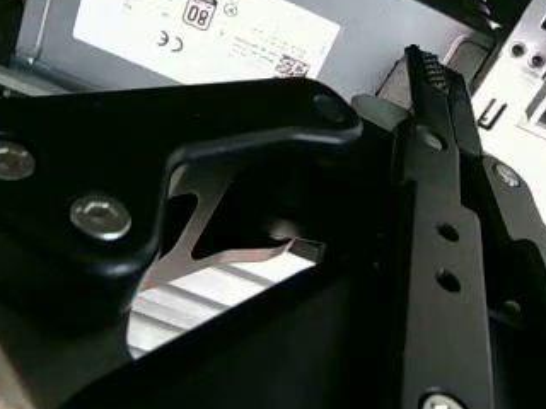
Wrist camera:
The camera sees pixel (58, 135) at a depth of 88 mm.
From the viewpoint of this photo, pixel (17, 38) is 230 mm away.
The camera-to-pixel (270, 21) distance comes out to 211 mm.
